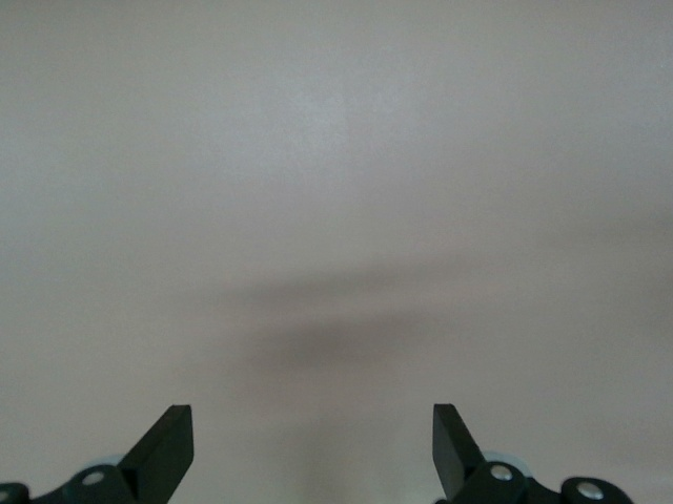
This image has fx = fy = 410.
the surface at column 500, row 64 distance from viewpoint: 519 millimetres.
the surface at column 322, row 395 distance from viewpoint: 593 millimetres.
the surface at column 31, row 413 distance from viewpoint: 593 millimetres.
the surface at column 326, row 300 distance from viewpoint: 569 millimetres.
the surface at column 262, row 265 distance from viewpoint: 560 millimetres.
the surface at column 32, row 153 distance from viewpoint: 531 millimetres.
